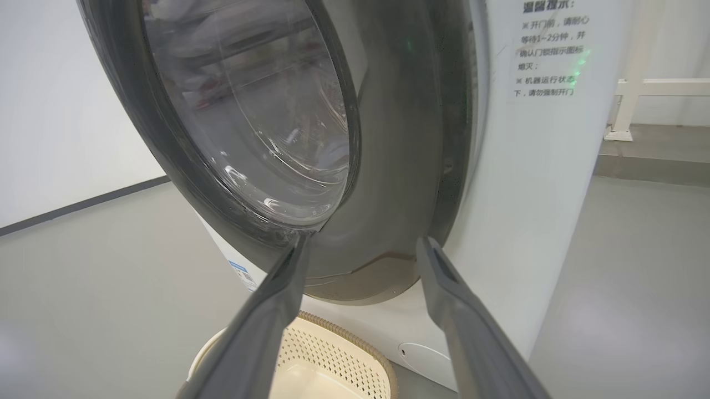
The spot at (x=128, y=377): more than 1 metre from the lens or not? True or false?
False
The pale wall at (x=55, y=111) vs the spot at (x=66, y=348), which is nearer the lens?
spot at (x=66, y=348)
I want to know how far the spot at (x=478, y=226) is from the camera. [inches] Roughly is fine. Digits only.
8
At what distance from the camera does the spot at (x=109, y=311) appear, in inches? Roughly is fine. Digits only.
27
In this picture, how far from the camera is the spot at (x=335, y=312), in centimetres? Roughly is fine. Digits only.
40
